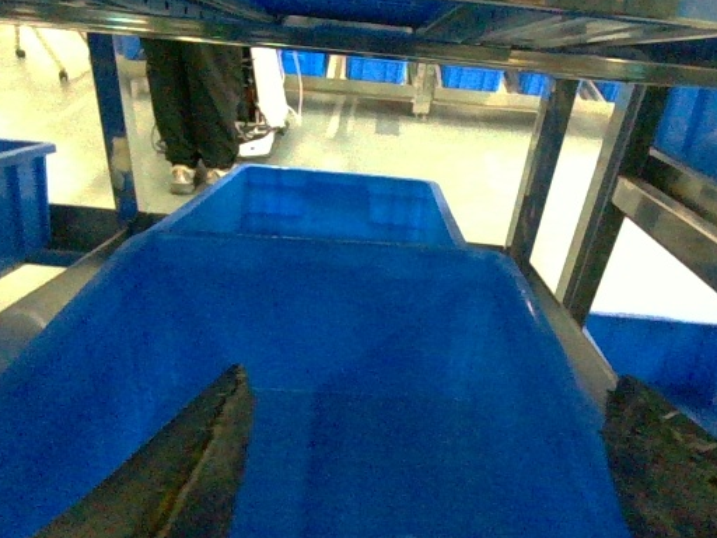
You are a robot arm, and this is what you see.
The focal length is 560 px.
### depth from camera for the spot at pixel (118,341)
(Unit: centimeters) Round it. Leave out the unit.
42

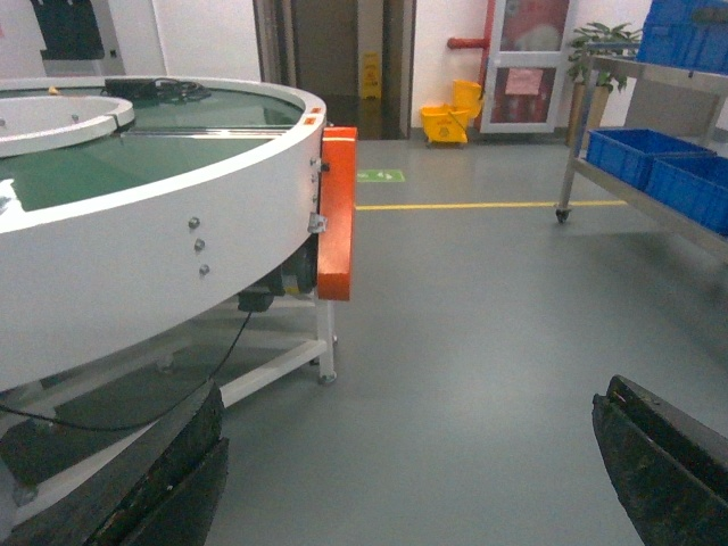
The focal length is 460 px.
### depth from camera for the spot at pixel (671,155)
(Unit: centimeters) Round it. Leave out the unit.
202

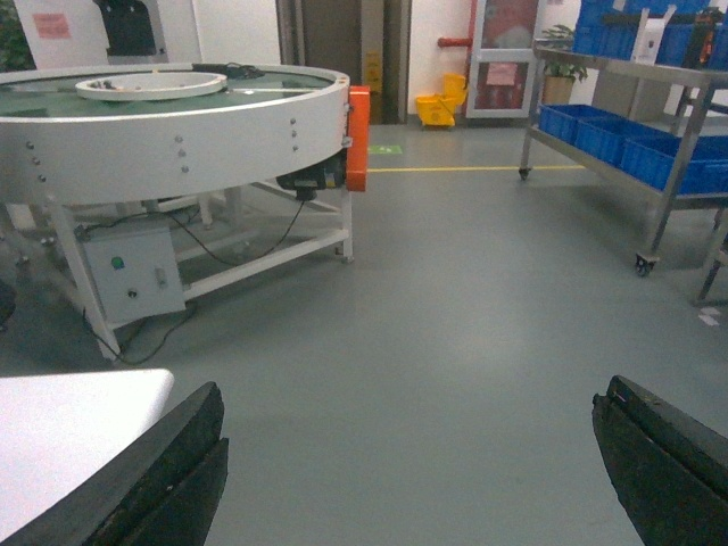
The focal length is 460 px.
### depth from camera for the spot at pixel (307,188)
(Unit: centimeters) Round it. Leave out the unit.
201

